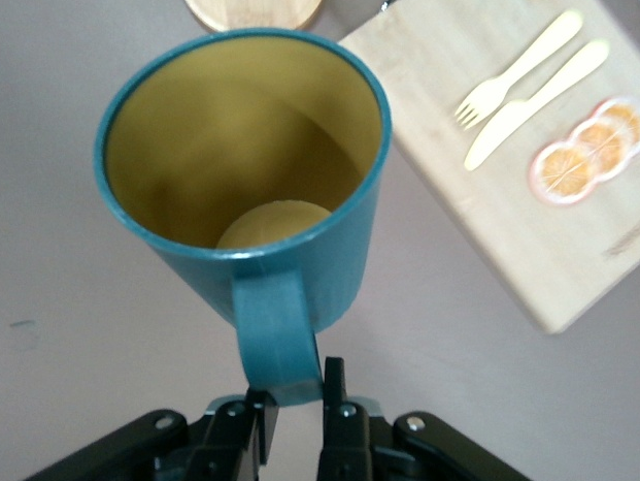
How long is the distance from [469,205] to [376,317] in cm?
13.1

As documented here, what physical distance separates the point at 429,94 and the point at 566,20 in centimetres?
15.0

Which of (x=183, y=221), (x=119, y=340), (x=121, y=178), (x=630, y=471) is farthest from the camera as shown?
(x=630, y=471)

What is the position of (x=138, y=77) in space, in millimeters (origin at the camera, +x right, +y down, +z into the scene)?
(-54, -49, 120)

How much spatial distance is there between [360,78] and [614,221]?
361 mm

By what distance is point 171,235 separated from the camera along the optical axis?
0.146m

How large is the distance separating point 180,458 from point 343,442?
4.5cm

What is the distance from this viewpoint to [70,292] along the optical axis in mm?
344

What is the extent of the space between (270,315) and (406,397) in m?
0.301

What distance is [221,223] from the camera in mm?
183

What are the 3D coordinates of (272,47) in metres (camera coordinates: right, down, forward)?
(-0.015, -0.061, 0.127)

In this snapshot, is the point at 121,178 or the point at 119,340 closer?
the point at 121,178

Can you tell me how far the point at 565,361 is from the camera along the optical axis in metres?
0.369

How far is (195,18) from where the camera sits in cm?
36.5

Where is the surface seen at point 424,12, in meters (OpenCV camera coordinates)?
(0.096, -0.209, 0.365)

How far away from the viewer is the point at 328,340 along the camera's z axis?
1.169 ft

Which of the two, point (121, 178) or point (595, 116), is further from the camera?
point (595, 116)

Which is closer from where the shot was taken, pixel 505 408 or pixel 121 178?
pixel 121 178

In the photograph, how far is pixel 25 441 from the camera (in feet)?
1.096

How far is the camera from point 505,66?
1.203 feet

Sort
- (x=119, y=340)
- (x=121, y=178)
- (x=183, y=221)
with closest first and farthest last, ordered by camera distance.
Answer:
(x=121, y=178)
(x=183, y=221)
(x=119, y=340)

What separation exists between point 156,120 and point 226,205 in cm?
5.5

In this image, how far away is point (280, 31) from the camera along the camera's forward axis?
12.3cm
